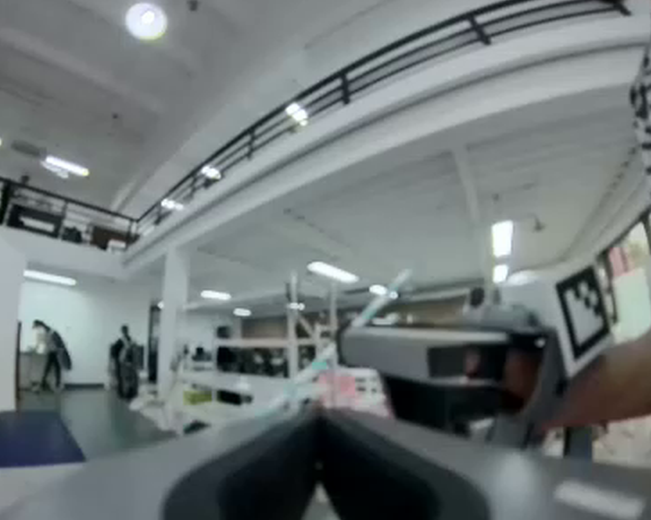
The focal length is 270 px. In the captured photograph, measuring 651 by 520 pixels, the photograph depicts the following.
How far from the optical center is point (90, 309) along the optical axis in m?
4.342

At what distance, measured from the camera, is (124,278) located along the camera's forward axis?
4483 millimetres

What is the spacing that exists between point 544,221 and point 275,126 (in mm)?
3601

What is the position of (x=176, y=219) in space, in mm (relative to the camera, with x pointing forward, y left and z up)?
(3354, 2004, 565)

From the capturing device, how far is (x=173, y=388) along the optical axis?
2.775m

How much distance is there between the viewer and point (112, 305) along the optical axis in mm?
4683

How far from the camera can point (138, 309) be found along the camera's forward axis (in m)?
5.103

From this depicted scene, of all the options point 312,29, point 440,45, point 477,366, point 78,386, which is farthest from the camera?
point 78,386

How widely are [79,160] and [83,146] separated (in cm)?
54.9

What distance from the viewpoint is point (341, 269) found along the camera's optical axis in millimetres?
4363

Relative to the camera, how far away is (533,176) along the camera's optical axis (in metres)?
2.279

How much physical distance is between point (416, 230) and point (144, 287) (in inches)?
221.26

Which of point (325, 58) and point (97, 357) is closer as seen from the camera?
point (325, 58)

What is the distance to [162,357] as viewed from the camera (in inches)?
117.43

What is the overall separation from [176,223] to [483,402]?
3.877 meters

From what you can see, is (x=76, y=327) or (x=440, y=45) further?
(x=76, y=327)

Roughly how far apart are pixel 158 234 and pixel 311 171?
281.5 centimetres

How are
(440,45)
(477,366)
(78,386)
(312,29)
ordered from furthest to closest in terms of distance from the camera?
(78,386) → (312,29) → (440,45) → (477,366)

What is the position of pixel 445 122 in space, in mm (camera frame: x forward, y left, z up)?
(1586, -776, 890)

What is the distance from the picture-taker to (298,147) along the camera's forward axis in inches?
87.68

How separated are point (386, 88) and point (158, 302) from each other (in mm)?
5986

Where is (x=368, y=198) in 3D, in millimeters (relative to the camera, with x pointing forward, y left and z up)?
(2904, -469, 676)

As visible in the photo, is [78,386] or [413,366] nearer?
[413,366]
